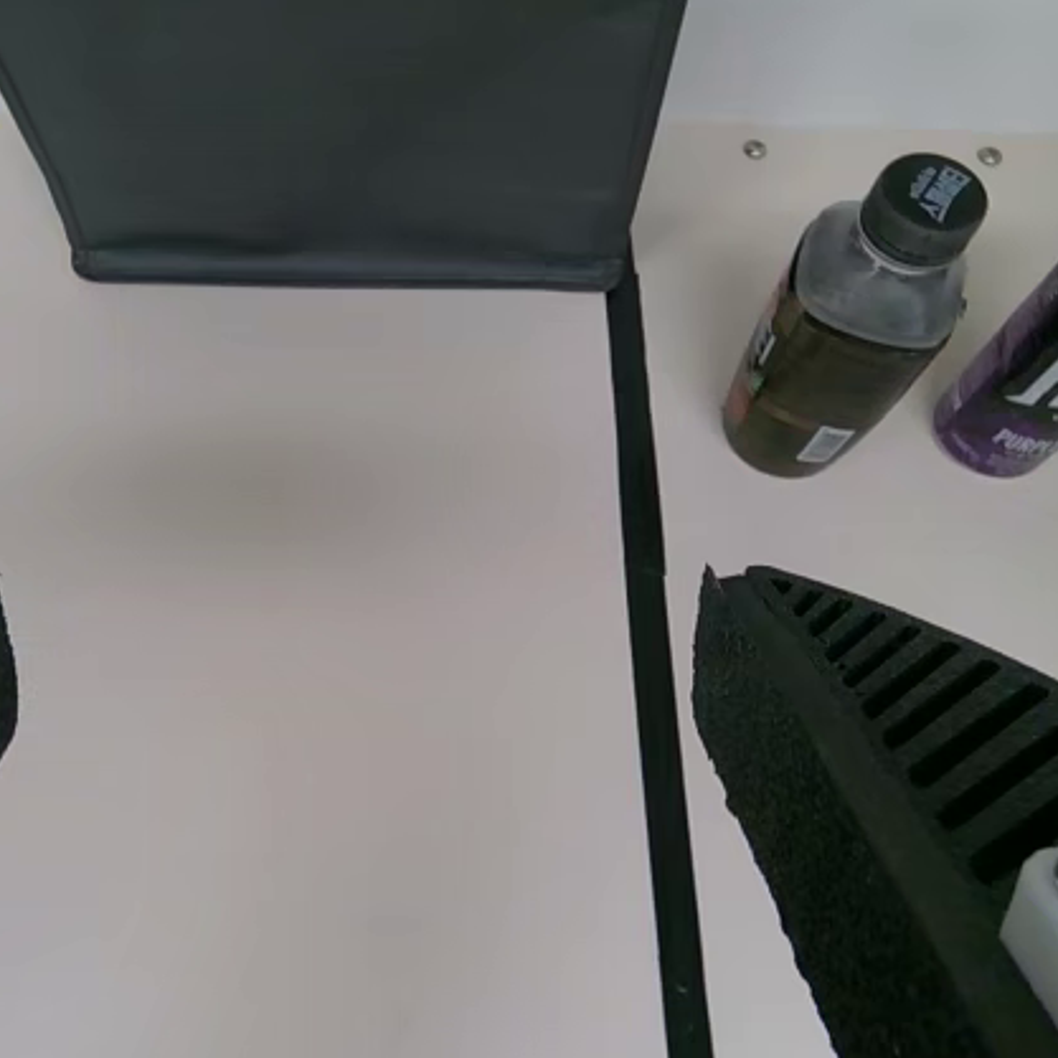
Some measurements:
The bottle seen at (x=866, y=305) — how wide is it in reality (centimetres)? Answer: 6.5 cm.
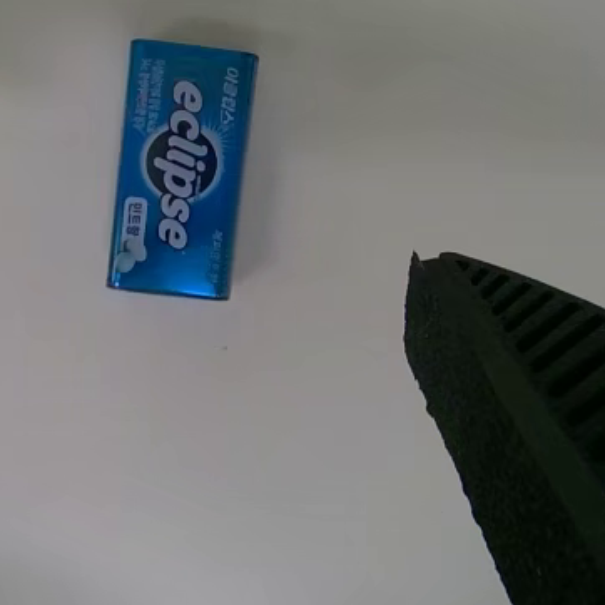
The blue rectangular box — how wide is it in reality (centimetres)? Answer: 3.5 cm.
